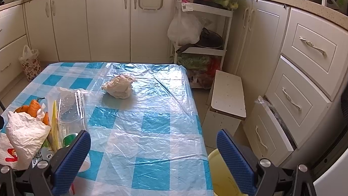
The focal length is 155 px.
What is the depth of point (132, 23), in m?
1.101
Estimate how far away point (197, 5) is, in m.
0.765
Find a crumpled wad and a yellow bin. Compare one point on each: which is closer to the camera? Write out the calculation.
Crumpled wad: pixel (118, 86), depth ~ 35.1 cm
Yellow bin: pixel (225, 182), depth ~ 50.6 cm
Depths: 35.1 < 50.6
Closer to the camera: crumpled wad
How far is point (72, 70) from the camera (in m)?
0.461
